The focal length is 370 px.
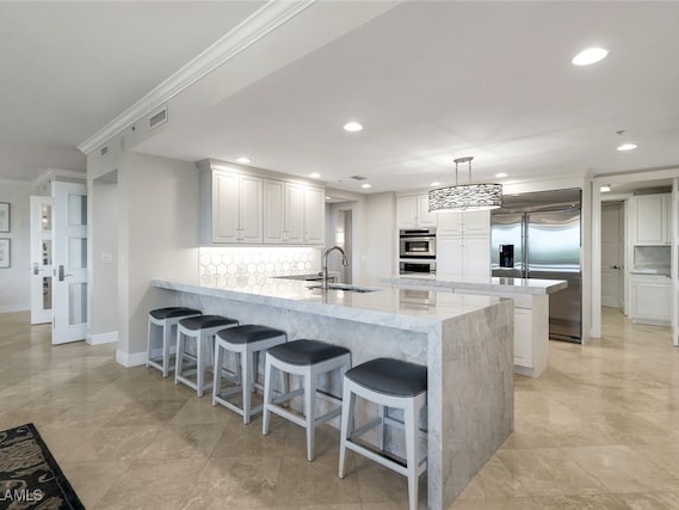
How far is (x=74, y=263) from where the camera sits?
5214mm

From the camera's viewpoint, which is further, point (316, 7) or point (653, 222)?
point (653, 222)

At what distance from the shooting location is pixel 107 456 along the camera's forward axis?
2261 millimetres

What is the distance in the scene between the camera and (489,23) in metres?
1.73

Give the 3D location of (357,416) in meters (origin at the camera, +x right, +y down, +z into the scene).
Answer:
(0.12, 1.08, 2.47)

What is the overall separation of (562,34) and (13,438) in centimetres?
405

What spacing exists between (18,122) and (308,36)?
12.3 feet

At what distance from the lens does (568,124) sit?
315 cm

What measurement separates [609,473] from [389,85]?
2636 millimetres

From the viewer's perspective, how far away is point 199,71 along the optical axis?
2.72m

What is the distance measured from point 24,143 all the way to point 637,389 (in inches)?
286

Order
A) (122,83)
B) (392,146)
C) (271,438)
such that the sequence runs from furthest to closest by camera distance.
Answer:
(392,146)
(122,83)
(271,438)

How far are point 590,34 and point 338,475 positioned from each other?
8.67 feet

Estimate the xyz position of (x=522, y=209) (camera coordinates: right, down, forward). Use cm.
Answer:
(272, -67, 549)

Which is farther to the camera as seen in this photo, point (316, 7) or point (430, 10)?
point (316, 7)

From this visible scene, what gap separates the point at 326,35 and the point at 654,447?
3.17m

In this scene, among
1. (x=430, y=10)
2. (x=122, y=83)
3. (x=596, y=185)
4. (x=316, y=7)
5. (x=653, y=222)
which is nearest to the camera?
(x=430, y=10)

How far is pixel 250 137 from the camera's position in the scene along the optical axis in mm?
3540

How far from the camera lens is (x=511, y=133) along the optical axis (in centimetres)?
336

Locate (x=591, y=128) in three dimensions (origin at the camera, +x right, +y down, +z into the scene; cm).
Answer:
(222, -112, 325)

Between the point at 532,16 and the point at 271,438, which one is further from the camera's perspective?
the point at 271,438

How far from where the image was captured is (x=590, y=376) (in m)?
3.66

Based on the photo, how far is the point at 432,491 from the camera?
1.78 m
